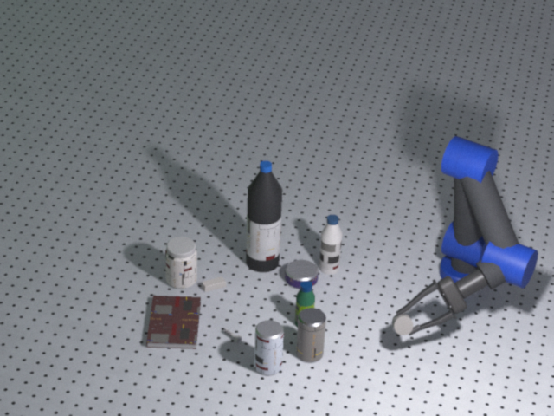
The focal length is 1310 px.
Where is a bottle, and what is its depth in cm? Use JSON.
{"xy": [263, 221], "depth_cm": 328.7}
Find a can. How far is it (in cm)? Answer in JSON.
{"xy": [268, 347], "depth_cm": 302.1}
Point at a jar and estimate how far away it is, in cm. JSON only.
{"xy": [181, 263], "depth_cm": 326.7}
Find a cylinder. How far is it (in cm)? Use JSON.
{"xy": [402, 324], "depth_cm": 307.2}
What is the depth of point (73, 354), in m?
3.113
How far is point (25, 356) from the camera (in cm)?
310.3
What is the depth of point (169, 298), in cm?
326.6
